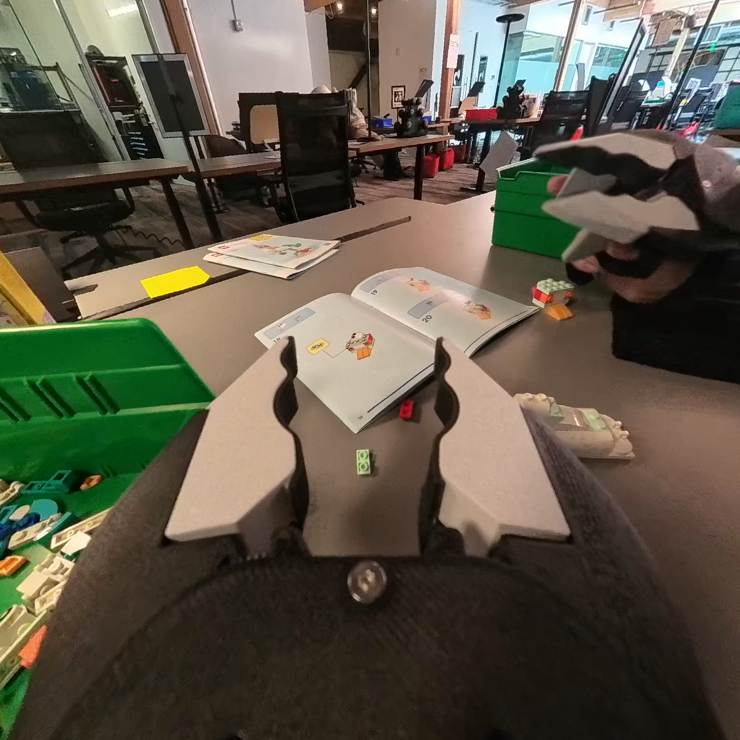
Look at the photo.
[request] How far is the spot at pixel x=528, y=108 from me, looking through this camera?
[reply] 142.7 inches
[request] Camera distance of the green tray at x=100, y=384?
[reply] 6.2 inches
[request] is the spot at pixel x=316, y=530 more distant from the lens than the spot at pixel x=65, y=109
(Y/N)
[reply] N
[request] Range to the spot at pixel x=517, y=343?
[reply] 11.4 inches
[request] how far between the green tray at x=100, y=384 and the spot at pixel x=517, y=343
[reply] 12.0 inches
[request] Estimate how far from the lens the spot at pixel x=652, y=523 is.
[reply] 6.4 inches
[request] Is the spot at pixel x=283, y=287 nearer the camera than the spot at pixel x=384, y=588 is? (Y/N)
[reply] N
